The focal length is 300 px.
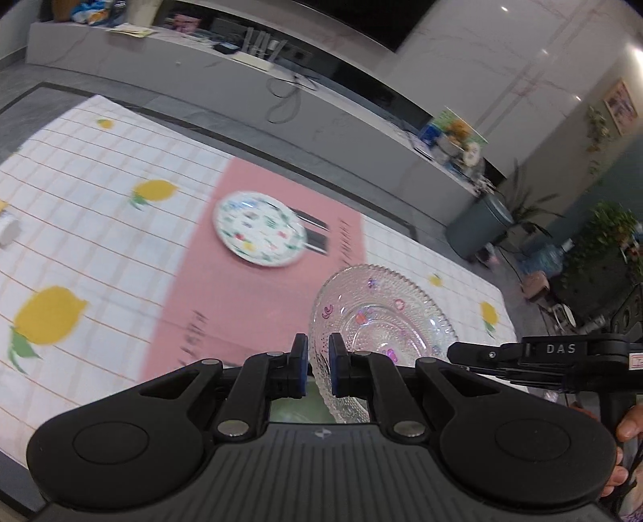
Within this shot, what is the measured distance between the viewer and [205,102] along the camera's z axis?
126.6 cm

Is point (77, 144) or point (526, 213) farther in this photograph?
point (526, 213)

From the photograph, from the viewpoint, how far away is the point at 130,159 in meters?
0.402

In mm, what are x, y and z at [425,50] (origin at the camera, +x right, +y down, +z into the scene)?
(556, -1169, 1214)

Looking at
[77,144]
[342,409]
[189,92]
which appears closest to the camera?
[342,409]

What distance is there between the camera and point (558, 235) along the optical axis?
78.54 inches

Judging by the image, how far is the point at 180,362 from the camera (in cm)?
28.9

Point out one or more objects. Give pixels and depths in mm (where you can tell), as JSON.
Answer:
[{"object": "long grey bench", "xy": [241, 84], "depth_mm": 1206}, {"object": "small white cup", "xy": [6, 231]}, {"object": "clear beaded glass plate", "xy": [382, 317]}, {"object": "pink placemat", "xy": [225, 305], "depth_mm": 359}, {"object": "grey bin", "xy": [478, 227], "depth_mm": 1560}]

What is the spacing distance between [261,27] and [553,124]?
188.9 centimetres

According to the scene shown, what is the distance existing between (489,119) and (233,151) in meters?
1.497

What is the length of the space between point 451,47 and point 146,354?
1803 mm

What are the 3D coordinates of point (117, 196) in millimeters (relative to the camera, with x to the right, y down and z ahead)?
(-297, -107, 356)

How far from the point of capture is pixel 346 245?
0.541 metres

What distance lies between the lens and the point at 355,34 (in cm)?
119.1

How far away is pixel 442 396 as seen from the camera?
0.234ft

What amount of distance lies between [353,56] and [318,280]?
143.3 centimetres

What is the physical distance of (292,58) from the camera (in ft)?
4.241

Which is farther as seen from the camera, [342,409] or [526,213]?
[526,213]
